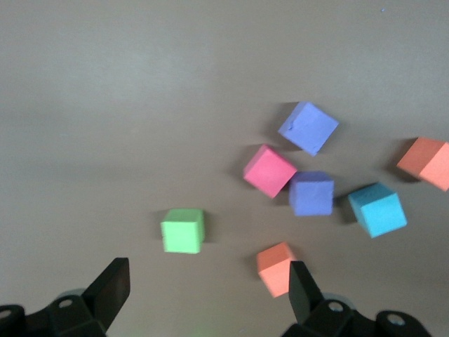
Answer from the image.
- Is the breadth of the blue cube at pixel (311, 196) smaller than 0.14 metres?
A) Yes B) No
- A) Yes
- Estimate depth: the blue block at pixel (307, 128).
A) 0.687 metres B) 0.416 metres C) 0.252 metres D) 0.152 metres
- B) 0.416 metres
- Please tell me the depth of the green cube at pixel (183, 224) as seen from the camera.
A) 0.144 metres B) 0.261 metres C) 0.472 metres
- C) 0.472 metres
